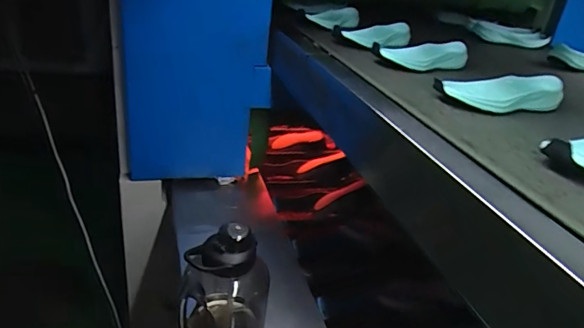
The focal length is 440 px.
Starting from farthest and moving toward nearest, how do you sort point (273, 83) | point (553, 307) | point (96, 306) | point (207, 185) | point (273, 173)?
point (96, 306), point (273, 173), point (207, 185), point (273, 83), point (553, 307)

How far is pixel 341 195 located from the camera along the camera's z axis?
1218mm

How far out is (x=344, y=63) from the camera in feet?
2.464

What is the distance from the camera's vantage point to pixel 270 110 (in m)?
1.123

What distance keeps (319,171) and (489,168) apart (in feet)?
3.070

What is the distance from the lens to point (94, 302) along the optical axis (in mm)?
1557

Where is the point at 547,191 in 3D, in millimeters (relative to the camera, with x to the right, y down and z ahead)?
(243, 26, 419)

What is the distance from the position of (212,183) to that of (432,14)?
79.4cm

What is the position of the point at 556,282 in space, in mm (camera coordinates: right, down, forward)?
(423, 190, 708)

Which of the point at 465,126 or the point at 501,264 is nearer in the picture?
the point at 465,126

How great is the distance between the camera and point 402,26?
0.950 metres

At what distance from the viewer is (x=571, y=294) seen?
70.6cm

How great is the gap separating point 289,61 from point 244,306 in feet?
1.494

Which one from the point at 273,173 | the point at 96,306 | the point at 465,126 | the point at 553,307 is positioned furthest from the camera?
the point at 96,306

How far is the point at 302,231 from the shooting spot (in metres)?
1.104

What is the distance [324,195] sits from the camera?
49.17 inches

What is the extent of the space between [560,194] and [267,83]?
775 millimetres

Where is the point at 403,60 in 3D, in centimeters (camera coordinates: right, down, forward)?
(19.8, -18.5, 78.1)

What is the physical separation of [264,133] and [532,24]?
2.762ft

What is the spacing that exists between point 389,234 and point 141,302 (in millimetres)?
751

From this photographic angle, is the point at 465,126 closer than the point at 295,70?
Yes

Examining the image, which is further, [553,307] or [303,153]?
[303,153]

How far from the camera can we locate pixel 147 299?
1.279 meters
